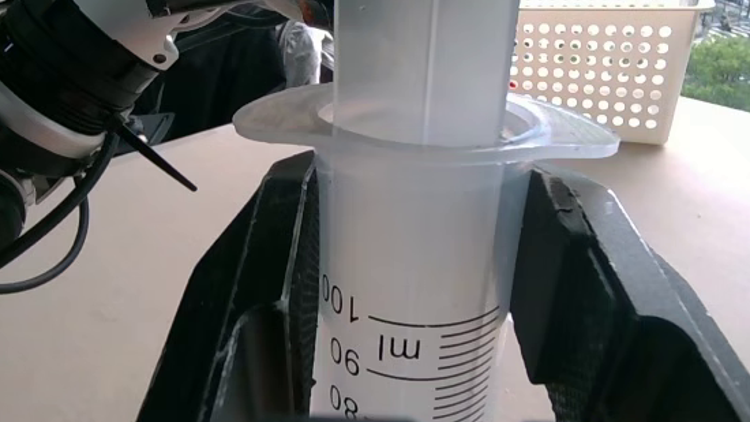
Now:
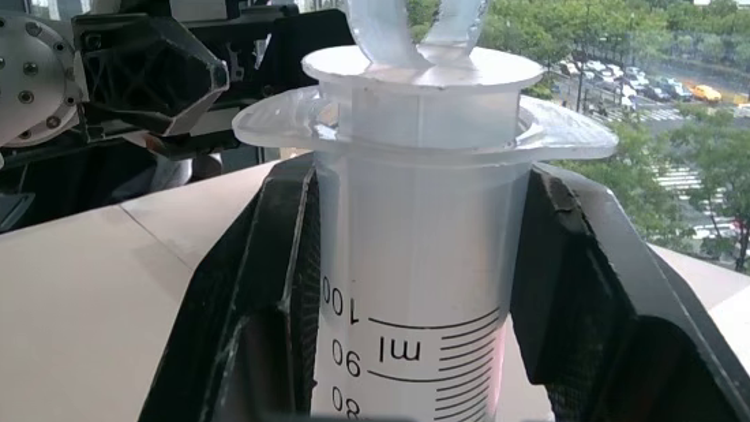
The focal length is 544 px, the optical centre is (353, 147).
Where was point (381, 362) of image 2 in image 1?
moved
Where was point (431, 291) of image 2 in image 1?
moved
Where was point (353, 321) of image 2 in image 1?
moved
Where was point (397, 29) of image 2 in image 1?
moved
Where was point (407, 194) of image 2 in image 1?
moved
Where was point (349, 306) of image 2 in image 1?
moved
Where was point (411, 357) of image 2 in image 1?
moved
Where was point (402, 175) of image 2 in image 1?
moved
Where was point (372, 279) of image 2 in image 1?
moved
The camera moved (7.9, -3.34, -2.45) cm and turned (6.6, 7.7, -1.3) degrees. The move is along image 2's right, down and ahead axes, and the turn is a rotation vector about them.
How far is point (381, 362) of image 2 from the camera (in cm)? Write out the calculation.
Same point in image 1: it moved, so can't triangulate
Depth ≈ 9.0 cm
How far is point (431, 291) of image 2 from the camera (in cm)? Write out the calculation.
Same point in image 1: it moved, so can't triangulate
Depth ≈ 8.5 cm
